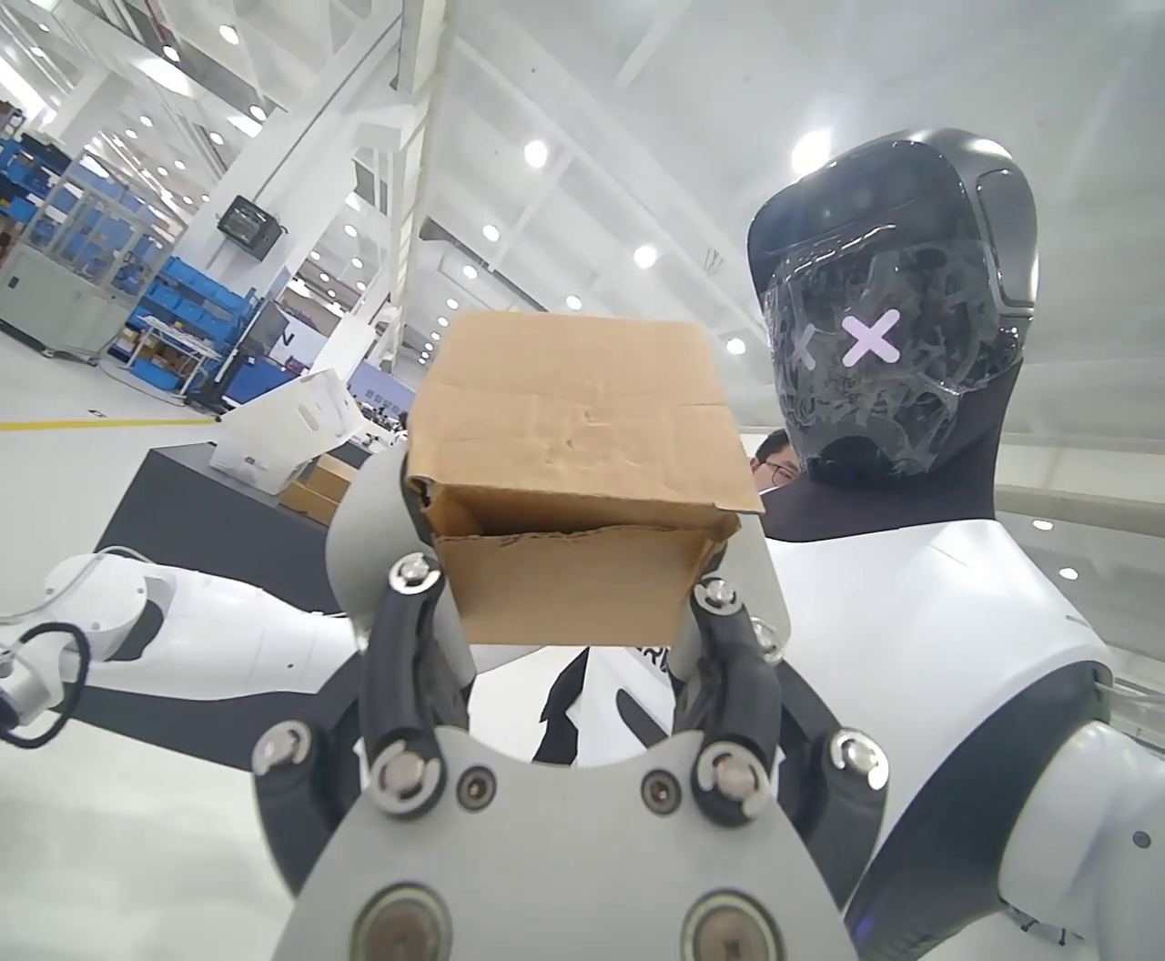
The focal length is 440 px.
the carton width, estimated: 0.079 meters
